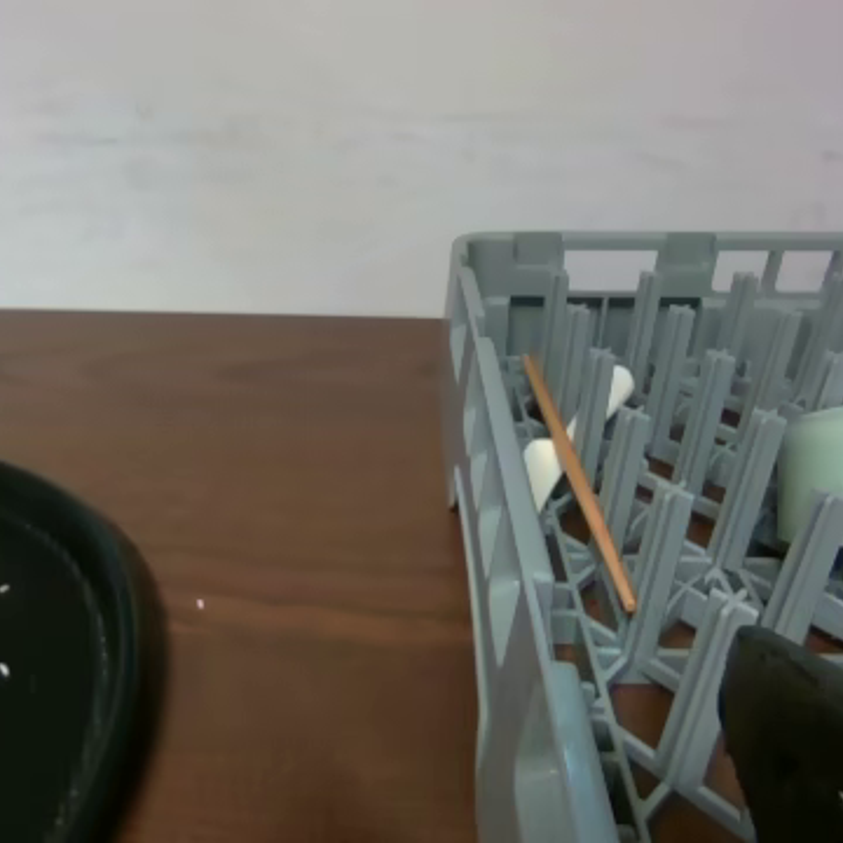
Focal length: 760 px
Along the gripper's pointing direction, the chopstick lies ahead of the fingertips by two hundred eighteen millimetres.
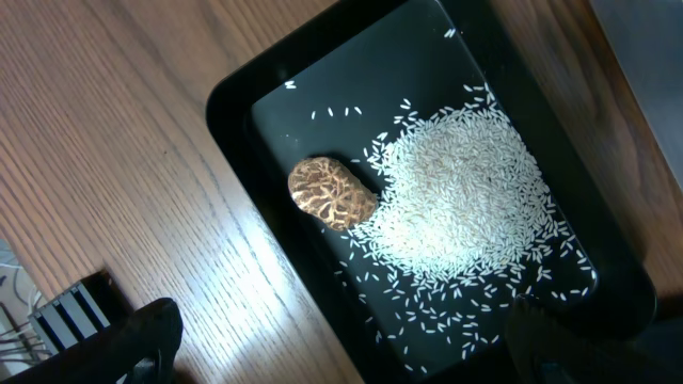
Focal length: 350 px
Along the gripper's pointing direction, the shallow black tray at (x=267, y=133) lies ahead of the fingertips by one hundred eighty-two millimetres.
